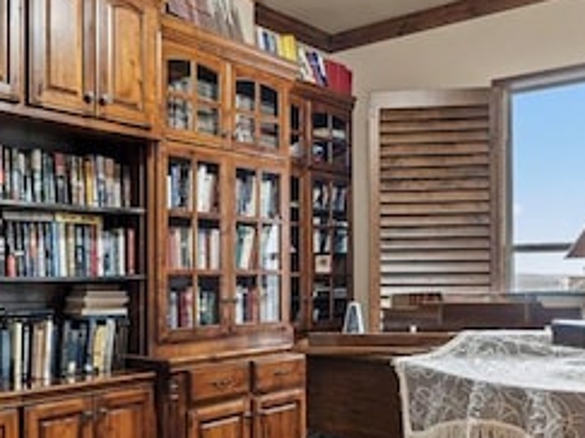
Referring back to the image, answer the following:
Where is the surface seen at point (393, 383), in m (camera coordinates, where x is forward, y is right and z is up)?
(2.19, 0.31, -0.51)

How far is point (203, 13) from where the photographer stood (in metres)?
3.67

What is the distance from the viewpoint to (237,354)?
3.39 meters

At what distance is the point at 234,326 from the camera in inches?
137

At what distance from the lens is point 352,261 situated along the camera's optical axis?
15.6 ft

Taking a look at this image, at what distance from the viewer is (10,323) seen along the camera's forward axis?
9.10 ft

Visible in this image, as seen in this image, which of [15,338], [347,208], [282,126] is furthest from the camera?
[347,208]

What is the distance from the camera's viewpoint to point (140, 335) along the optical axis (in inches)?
122

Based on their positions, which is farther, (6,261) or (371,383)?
(6,261)

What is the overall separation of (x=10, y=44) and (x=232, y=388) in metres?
1.67

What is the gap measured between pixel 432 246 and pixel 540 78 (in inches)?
44.1

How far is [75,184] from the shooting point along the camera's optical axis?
3.02 meters

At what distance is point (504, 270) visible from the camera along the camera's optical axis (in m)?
4.21

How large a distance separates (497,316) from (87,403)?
1615 mm

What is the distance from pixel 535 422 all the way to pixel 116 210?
1973 mm

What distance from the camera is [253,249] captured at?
12.1 feet

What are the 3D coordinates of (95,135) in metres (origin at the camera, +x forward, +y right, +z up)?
(3.11, -0.82, 0.34)

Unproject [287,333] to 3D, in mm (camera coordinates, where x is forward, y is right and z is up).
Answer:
(3785, -22, -604)

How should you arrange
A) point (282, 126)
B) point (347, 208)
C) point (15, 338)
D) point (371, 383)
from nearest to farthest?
1. point (371, 383)
2. point (15, 338)
3. point (282, 126)
4. point (347, 208)

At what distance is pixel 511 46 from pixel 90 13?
2445mm

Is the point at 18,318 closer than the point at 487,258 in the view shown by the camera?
Yes

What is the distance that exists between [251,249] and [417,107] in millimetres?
1429

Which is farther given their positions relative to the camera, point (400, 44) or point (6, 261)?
point (400, 44)
